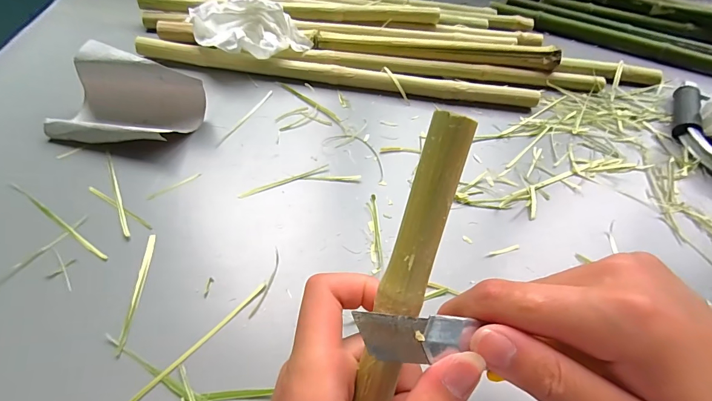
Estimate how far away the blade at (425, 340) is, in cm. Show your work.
Endpoints: (353, 318), (482, 325)
Physical size ≈ 5.2 cm
Size in the image = √((482 − 353)² + (325 − 318)²) = 129 px
Focal length ≈ 370 px
Depth = focal length × physical size / size in the image = 370 × 5.2 / 129 = 14.9 cm
